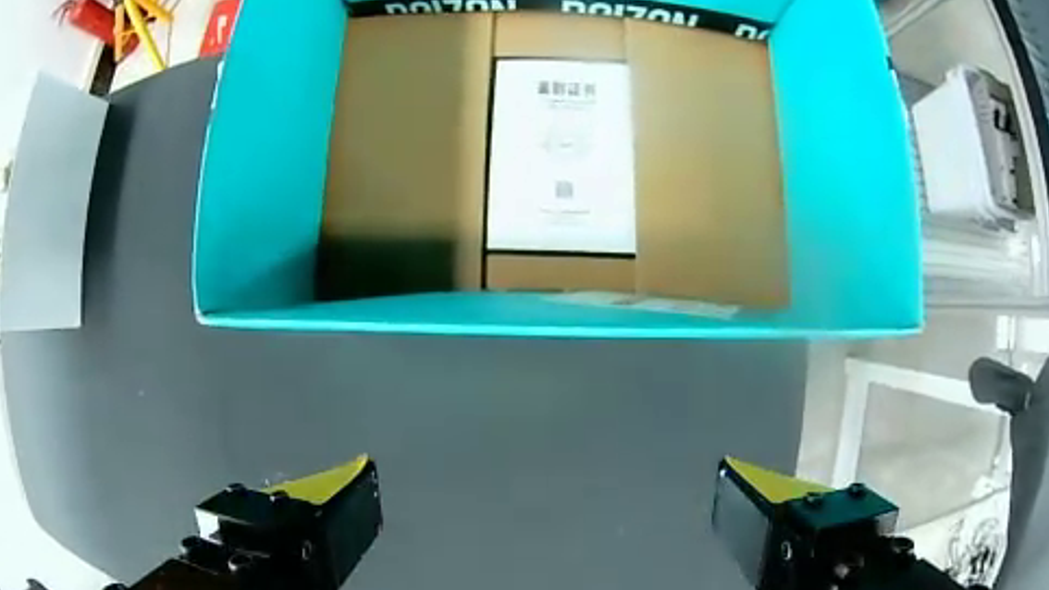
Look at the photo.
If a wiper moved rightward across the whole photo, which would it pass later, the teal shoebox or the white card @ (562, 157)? the white card
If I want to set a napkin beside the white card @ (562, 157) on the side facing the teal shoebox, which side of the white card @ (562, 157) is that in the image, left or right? left
